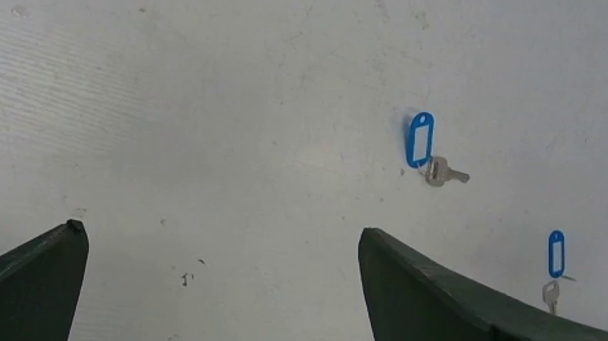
**Question:** Checking alignment with the silver key at column 438, row 173: does the arm go left or right? Answer in JSON.
**Answer:** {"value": "right"}

**Question:** The oblong blue-rimmed key tag at column 421, row 130: still ahead of the fingertips after they advance 90 mm in the direction they face? Answer in JSON.
**Answer:** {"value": true}

**Question:** How far to the left or right of where the gripper is pointing is the oblong blue-rimmed key tag at column 421, row 130, in millimeters? Answer in JSON. Positive means right.
**Answer:** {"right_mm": 154}

**Question:** What's the forward offset of the silver key at column 438, row 173 from the fingertips along the tool axis, in millimeters? Answer in JSON.
**Answer:** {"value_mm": 198}

